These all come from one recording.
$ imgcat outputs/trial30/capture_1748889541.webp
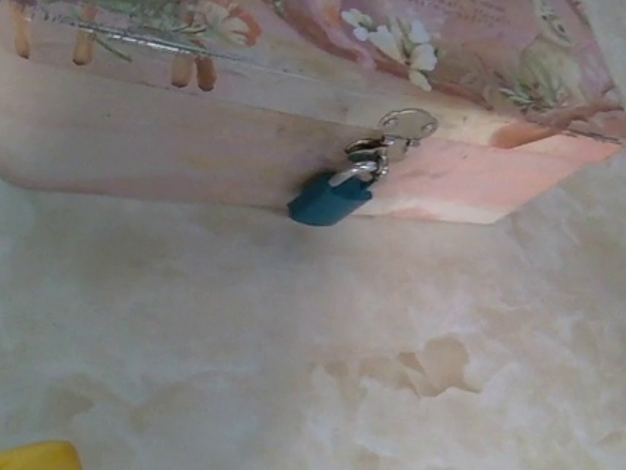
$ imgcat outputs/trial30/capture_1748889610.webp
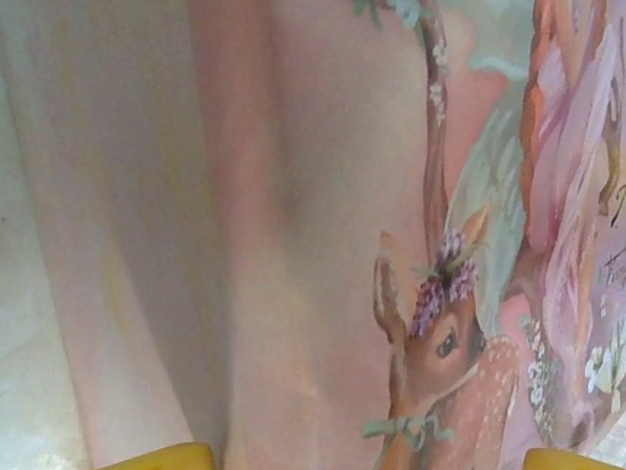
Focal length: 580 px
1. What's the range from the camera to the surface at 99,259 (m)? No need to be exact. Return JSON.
{"answer_m": 0.11}
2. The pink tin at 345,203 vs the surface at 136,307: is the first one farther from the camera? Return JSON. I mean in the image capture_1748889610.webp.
{"answer": false}
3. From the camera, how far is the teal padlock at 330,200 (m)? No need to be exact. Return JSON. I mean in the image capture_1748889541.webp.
{"answer_m": 0.22}
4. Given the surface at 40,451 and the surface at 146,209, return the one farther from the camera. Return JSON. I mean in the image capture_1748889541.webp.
{"answer": "surface at 146,209"}
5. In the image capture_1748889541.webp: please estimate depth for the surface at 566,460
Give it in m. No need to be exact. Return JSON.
{"answer_m": 0.26}
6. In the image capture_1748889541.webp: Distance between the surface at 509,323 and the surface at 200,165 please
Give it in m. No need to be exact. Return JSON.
{"answer_m": 0.17}
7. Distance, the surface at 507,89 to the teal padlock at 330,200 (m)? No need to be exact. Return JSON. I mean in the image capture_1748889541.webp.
{"answer_m": 0.08}
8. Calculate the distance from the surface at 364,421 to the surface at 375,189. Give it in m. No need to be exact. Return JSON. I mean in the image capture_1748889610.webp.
{"answer_m": 0.03}
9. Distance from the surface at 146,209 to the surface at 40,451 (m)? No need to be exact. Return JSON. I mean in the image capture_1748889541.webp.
{"answer_m": 0.14}
